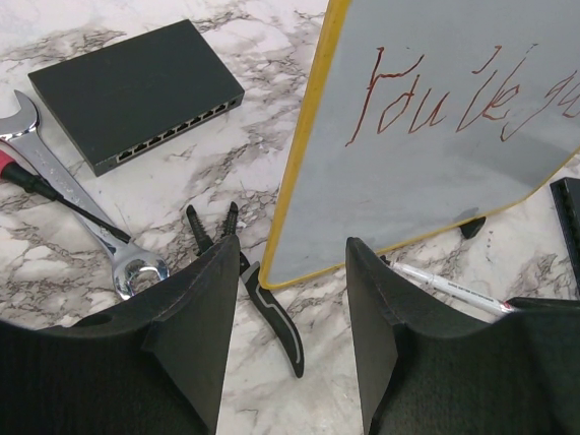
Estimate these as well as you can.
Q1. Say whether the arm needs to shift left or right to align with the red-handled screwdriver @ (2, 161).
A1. Left

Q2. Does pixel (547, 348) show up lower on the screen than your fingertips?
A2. Yes

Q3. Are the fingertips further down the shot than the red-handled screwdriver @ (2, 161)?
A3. Yes

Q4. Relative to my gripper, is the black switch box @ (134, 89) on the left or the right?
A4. Left

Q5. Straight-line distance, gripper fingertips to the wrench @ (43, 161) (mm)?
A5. 284 millimeters

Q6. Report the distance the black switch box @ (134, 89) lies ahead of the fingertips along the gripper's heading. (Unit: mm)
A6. 224 millimeters

